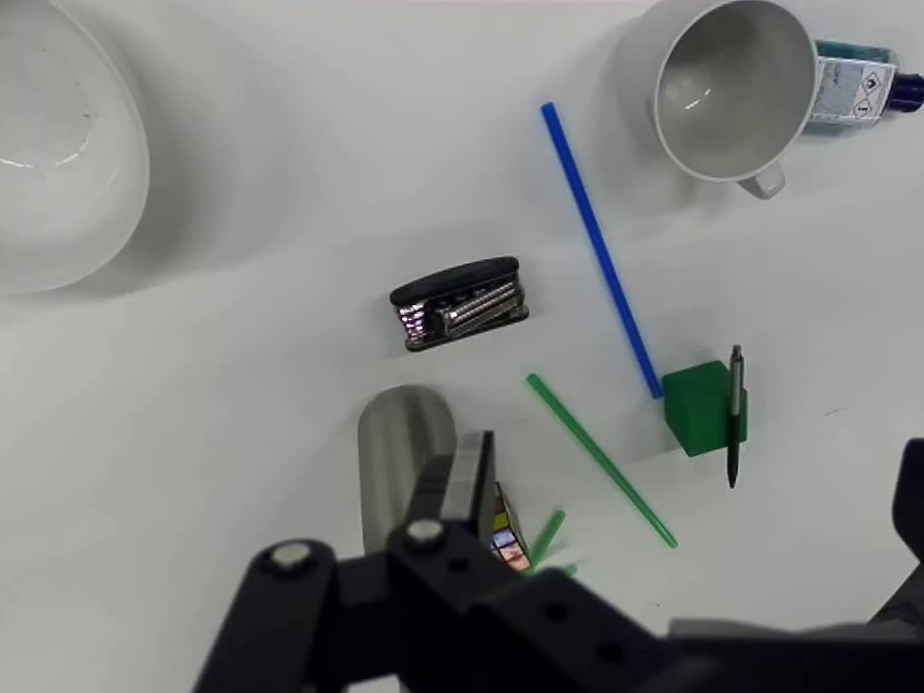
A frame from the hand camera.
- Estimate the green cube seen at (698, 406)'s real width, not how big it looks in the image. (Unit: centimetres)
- It measures about 5.1 cm.
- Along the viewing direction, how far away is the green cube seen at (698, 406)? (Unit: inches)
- The camera is 22.2 in from the green cube seen at (698, 406).
